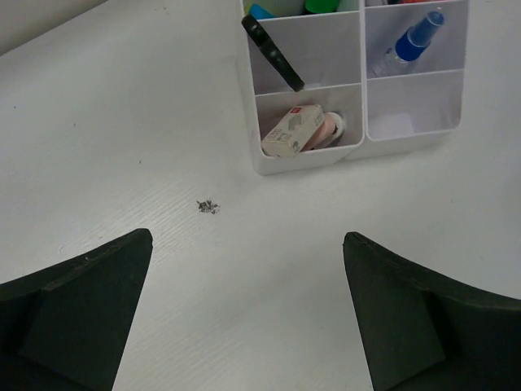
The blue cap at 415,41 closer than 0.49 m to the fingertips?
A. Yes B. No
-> A
